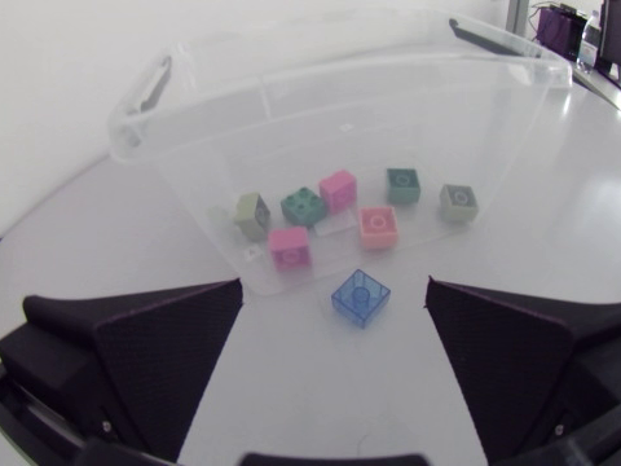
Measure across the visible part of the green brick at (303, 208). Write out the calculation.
True span: about 2.3 cm
Edge pixels: (287, 218), (320, 198)
Apparent span = sqrt((320 - 287)^2 + (218 - 198)^2) = 39 px
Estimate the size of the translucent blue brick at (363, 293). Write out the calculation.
True span: about 3.3 cm
Edge pixels: (345, 315), (374, 281)
Apparent span = sqrt((374 - 345)^2 + (315 - 281)^2) = 45 px
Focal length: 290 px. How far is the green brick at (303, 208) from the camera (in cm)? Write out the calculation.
Distance from the camera = focal length * true span / apparent span = 290 * 2.3 / 39 = 17.1 cm
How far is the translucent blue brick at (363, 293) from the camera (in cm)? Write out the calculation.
Distance from the camera = focal length * true span / apparent span = 290 * 3.3 / 45 = 21.3 cm
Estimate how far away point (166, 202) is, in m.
0.32
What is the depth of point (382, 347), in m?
0.20
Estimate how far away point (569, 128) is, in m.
0.42
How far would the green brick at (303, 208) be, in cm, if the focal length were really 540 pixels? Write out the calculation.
Distance from the camera = focal length * true span / apparent span = 540 * 2.3 / 39 = 31.8 cm
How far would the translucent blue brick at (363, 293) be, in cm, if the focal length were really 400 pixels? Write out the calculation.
Distance from the camera = focal length * true span / apparent span = 400 * 3.3 / 45 = 29.3 cm
